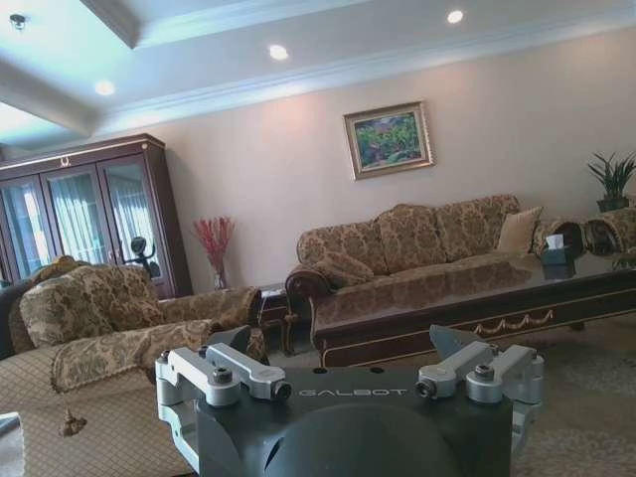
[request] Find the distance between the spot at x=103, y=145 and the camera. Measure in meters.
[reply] 3.409 m
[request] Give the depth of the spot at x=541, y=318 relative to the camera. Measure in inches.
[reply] 68.8 in
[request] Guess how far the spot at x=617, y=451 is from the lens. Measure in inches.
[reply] 52.2 in
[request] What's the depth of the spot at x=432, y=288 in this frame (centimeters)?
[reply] 213.6 cm
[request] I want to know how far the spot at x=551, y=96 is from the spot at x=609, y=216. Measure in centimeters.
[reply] 175.1 cm
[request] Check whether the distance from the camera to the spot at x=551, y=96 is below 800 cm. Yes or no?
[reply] yes
